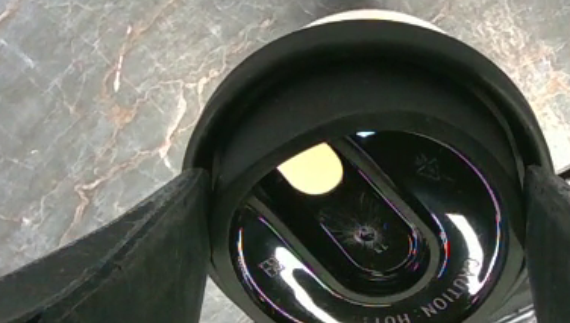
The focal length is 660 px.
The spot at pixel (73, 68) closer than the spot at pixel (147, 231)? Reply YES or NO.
NO

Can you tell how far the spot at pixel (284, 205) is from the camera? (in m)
The spot at pixel (284, 205) lies at roughly 0.145 m from the camera.

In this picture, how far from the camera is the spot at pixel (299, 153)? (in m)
The camera depth at the spot at pixel (299, 153) is 0.131 m.

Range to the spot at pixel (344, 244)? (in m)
The camera sees the spot at pixel (344, 244) at a depth of 0.150 m.

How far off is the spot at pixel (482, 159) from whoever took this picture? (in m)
In this image, the depth of the spot at pixel (482, 159) is roughly 0.130 m.

